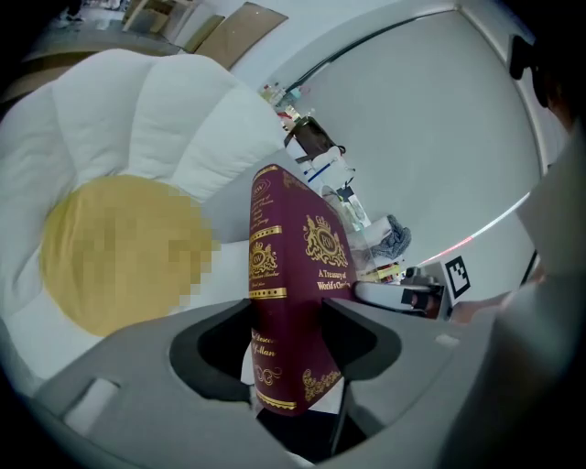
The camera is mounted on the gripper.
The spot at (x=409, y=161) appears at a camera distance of 72 centimeters.
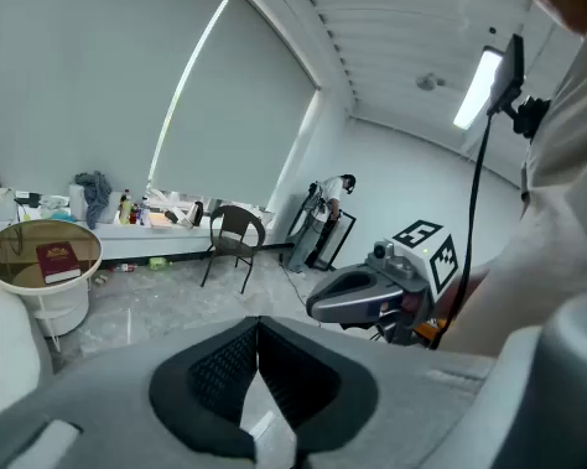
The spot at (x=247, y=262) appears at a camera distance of 221 centimeters.
